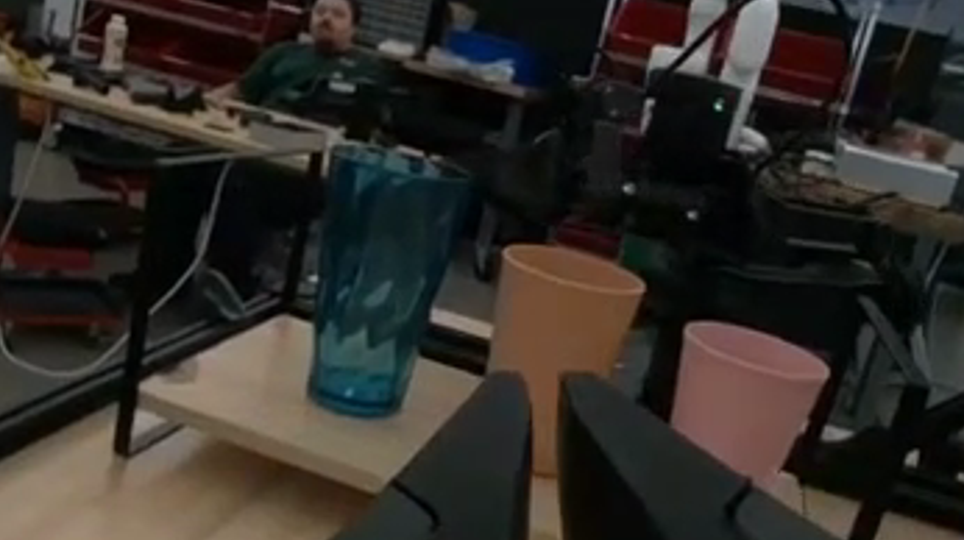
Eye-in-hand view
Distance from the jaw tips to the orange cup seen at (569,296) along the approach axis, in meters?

Roughly 0.367 meters.

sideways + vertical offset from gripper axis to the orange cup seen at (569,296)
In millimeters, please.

It's 41 millimeters to the right and 130 millimeters down.

